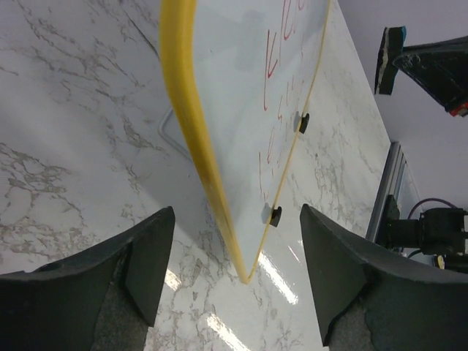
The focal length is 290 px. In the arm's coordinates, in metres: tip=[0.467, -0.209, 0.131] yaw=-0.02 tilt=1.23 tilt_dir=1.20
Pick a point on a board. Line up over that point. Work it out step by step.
Board: pixel (239, 60)
Where the gripper would land: (234, 212)
Offset right in the picture ≈ -0.038 m
Offset up in the picture ≈ 0.049 m
Picture right, in the arm's axes = (cos(yaw), sin(yaw)) = (cos(-0.02), sin(-0.02)) = (1.000, -0.020)
Picture up, in the arm's axes = (-sin(yaw), cos(yaw)) = (0.020, 1.000)
Move = offset right × picture right + offset up × picture up = -0.038 × (1.000, -0.020) + 0.049 × (0.020, 1.000) = (-0.037, 0.050) m
Goal = tip + move = (0.467, -0.209) + (-0.037, 0.050) = (0.430, -0.159) m
Distance to move = √((-0.037)² + 0.050²) = 0.062 m
Already lined up (within 0.02 m)? 0.062 ≥ 0.02, so no
